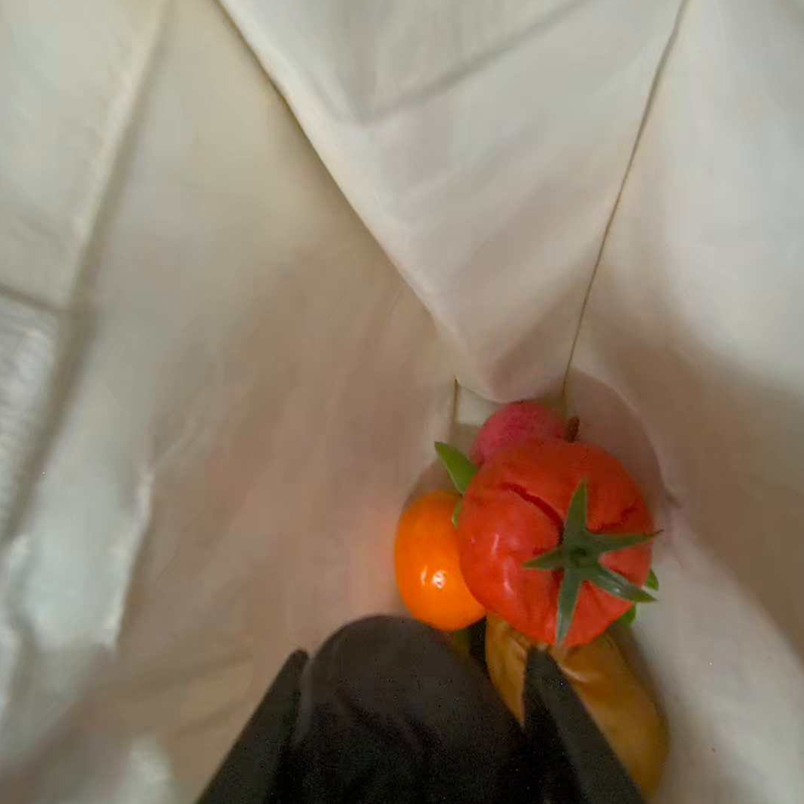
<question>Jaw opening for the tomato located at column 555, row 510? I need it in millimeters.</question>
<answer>73 millimeters</answer>
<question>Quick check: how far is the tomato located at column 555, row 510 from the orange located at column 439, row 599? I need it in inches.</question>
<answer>2.5 inches</answer>
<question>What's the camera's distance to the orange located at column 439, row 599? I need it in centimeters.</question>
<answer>21.5 centimeters</answer>
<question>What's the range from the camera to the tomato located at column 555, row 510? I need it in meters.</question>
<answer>0.193 meters</answer>
